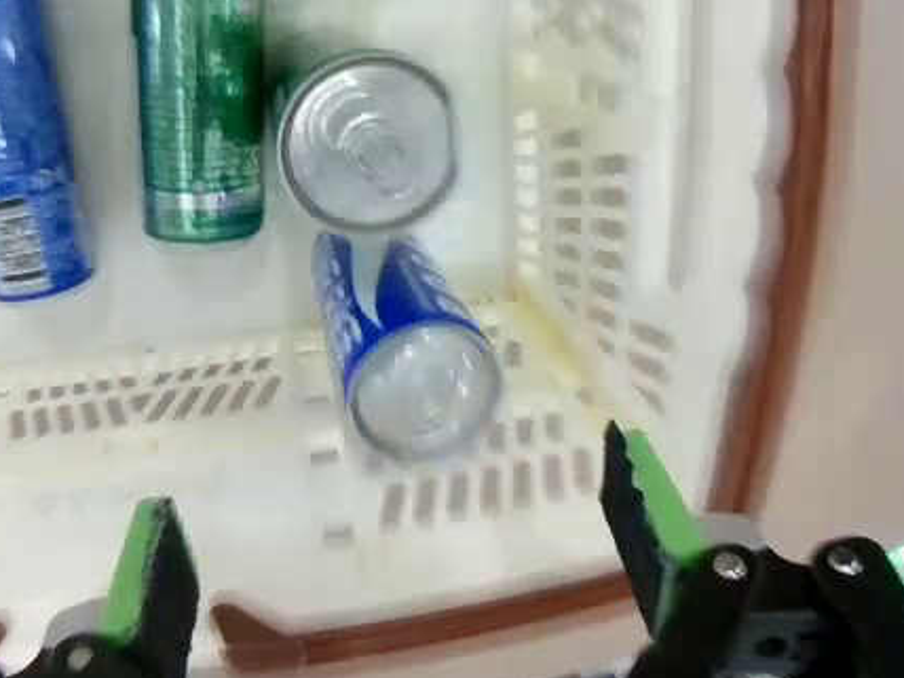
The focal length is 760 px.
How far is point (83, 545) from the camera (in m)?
0.24
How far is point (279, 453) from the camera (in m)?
0.28
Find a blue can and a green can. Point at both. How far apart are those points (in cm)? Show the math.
Blue can: at (9, 134), depth ≈ 26.6 cm
Green can: at (199, 70), depth ≈ 26.9 cm
Difference across the image ≈ 7.7 cm
Depth difference = 26.9 − 26.6 = 0.3 cm
Straight-line distance = √(difference across the image² + depth difference²) = √(7.7² + 0.3²) = 7.7 cm
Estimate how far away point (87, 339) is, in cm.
35.7
